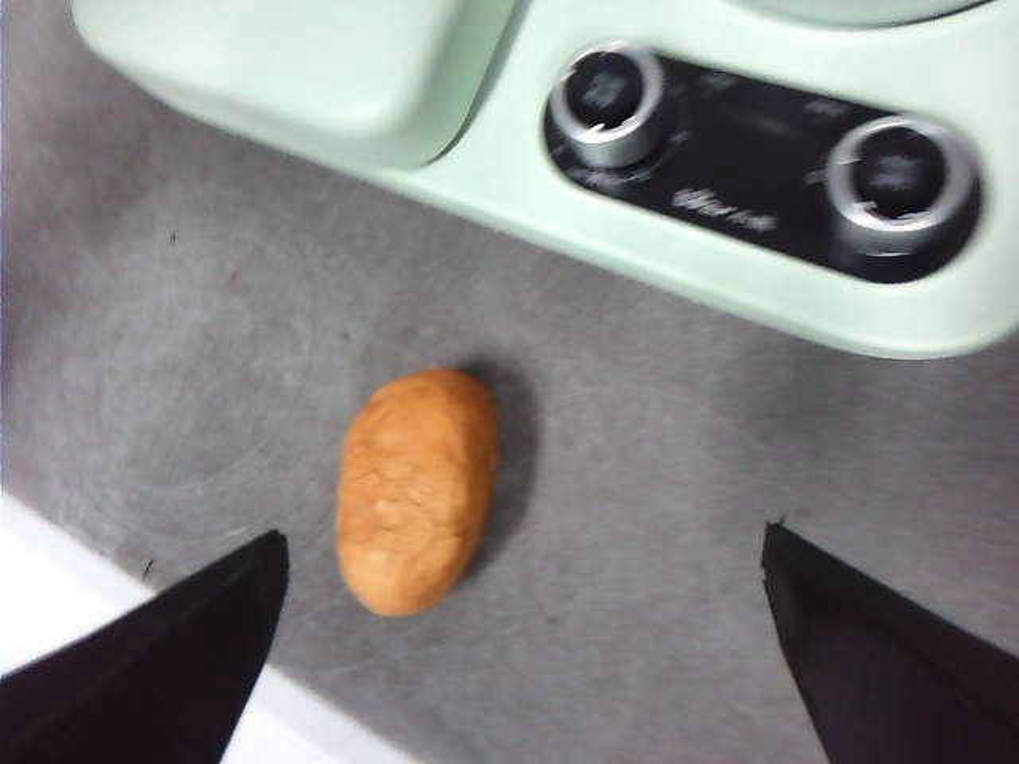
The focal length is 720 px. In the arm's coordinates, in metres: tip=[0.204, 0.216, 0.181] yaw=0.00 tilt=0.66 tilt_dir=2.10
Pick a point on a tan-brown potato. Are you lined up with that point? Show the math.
Tan-brown potato: pixel (417, 492)
Going straight down, the gripper lands at: (677, 535)
Error right in the picture ≈ -0.081 m
Error up in the picture ≈ 0.014 m
Picture right, in the arm's axes = (cos(yaw), sin(yaw)) = (cos(0.00), sin(0.00)) = (1.000, 0.000)
Picture up, in the arm's axes = (-sin(yaw), cos(yaw)) = (0.000, 1.000)
Move = error right * picture right + error up * picture up = -0.081 * (1.000, 0.000) + 0.014 * (0.000, 1.000) = (-0.081, 0.014) m
Goal = tip + move = (0.204, 0.216) + (-0.081, 0.014) = (0.123, 0.230) m
Length of the move = sqrt((-0.081)^2 + 0.014^2) = 0.082 m
Lined up (within 0.02 m)? 0.082 >= 0.02, so no
